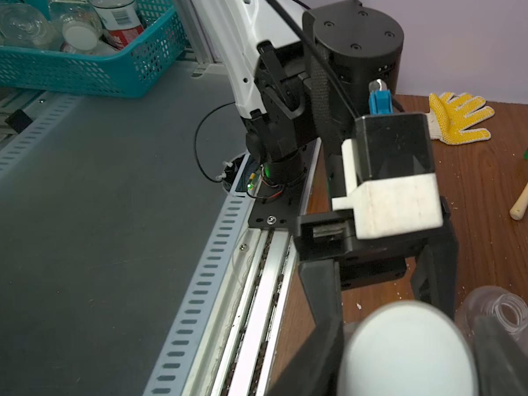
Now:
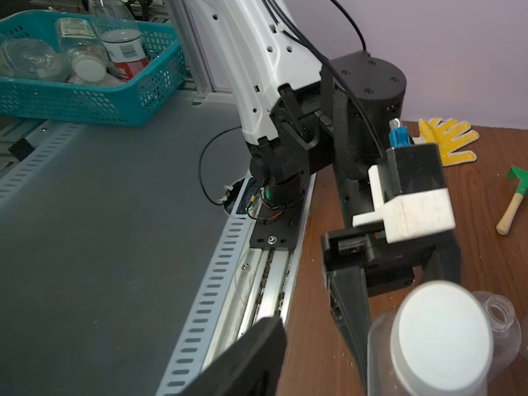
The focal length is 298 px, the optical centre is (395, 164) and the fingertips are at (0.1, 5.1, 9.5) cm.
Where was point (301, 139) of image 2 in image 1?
[285, 107]
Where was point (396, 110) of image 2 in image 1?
[390, 72]
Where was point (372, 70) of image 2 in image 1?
[362, 23]
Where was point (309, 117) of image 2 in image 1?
[293, 80]
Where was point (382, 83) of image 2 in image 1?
[373, 38]
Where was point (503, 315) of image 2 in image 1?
[516, 315]
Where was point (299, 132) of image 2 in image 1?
[283, 98]
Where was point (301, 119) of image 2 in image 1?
[283, 83]
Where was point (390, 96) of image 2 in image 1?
[382, 53]
